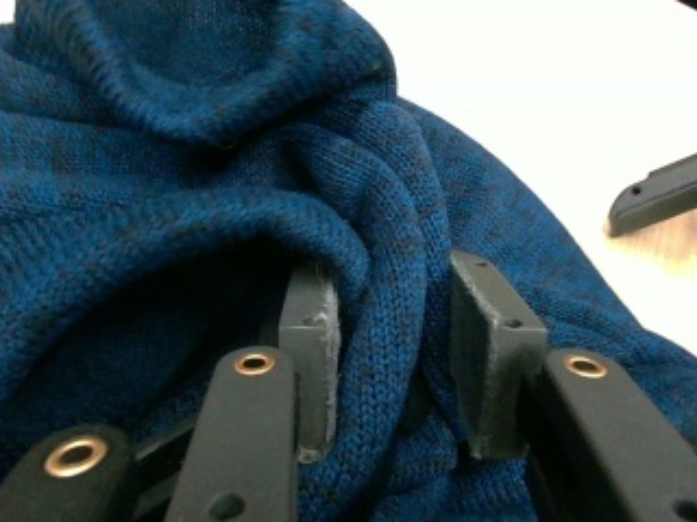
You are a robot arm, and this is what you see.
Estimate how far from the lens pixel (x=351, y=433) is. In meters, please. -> It's about 0.079 meters away.
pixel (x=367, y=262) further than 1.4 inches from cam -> Yes.
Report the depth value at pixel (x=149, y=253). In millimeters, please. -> 75 millimeters, roughly.
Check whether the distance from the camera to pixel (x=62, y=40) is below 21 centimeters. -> Yes.
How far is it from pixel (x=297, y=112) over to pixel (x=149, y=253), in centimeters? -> Just about 4.3 centimeters.
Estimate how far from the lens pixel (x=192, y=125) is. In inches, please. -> About 3.6 inches.
